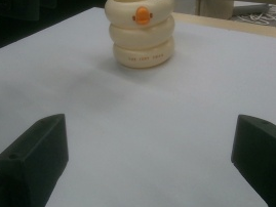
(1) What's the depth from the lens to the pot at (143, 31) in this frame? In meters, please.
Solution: 0.314 m.
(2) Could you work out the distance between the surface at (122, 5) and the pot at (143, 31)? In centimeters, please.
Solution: 4.3 cm.
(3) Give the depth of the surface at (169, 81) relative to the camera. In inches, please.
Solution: 12.7 in.
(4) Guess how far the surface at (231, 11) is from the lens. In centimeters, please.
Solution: 205.7 cm.
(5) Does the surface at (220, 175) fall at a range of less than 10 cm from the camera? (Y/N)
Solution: N.
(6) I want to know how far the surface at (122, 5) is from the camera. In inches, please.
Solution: 11.9 in.
